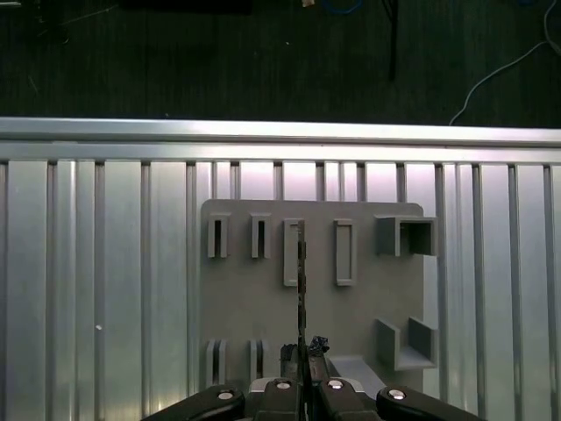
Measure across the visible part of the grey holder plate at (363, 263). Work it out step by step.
Actual size ≈ 20.4 cm
Edges: (202, 293), (422, 293)
Apparent size = 422 - 202 = 220 px
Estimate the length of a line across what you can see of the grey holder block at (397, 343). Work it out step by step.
Actual size ≈ 5.0 cm
Edges: (376, 345), (436, 342)
Apparent size = sqrt((436 - 376)^2 + (345 - 342)^2) = 60 px
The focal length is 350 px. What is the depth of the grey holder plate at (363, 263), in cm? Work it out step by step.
Distance from the camera = focal length * actual size / apparent size = 350 * 20.4 / 220 = 32.5 cm
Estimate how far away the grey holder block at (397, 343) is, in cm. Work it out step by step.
Distance from the camera = focal length * actual size / apparent size = 350 * 5.0 / 60 = 29.2 cm
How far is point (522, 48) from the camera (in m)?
1.29
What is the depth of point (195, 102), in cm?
111.6
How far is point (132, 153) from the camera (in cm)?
30.6
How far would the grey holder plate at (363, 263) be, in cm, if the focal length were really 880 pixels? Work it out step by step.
Distance from the camera = focal length * actual size / apparent size = 880 * 20.4 / 220 = 81.6 cm
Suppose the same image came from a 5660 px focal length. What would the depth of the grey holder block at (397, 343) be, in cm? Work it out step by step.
Distance from the camera = focal length * actual size / apparent size = 5660 * 5.0 / 60 = 471.7 cm
